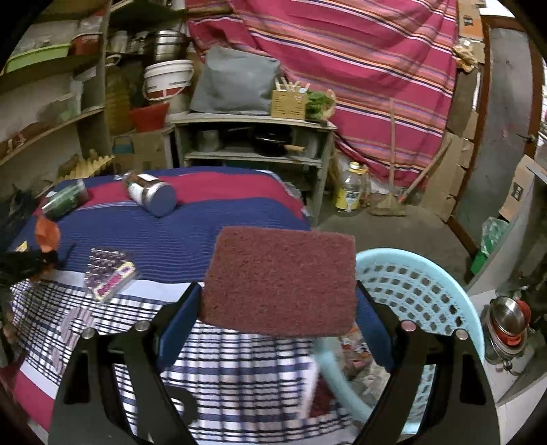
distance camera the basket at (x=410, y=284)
0.275 meters
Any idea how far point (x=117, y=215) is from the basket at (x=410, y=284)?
0.528 meters
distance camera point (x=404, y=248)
1.056 meters
